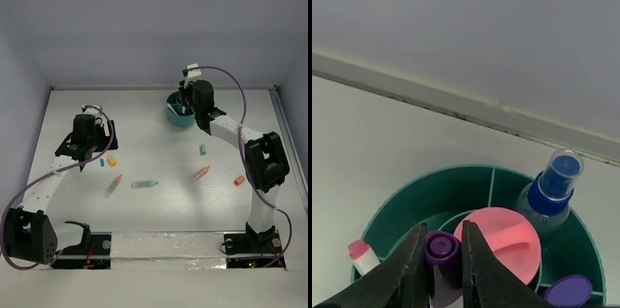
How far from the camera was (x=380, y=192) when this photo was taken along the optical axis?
1.179ft

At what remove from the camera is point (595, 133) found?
1.385ft

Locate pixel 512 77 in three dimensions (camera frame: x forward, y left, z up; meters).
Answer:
(0.391, -0.045, 0.072)

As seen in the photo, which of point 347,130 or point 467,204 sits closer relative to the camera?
point 467,204

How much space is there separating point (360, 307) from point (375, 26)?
355 mm

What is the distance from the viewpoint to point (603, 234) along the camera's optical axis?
0.349 meters

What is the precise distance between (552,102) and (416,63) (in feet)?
0.470

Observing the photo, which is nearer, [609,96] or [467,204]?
[467,204]

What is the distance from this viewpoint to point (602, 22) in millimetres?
314

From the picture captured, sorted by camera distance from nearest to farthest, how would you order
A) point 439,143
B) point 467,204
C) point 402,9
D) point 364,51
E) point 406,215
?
point 406,215 < point 467,204 < point 402,9 < point 439,143 < point 364,51

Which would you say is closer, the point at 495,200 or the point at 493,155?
the point at 495,200

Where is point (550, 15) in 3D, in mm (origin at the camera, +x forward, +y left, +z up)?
(322, -66, 108)

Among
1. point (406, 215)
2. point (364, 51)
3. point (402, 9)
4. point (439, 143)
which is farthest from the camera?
point (364, 51)

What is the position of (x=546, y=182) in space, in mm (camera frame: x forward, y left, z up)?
(212, -42, -15)

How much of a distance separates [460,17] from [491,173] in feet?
0.504

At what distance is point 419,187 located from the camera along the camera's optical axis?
10.33 inches

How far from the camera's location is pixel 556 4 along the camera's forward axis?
312mm

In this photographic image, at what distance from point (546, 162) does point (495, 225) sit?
0.210 m

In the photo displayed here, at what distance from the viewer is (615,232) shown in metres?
0.351

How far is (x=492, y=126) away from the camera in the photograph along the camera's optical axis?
1.364 ft

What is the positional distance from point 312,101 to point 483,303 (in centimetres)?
38.1

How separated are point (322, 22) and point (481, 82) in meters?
0.169

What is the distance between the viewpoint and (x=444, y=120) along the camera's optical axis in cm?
40.7
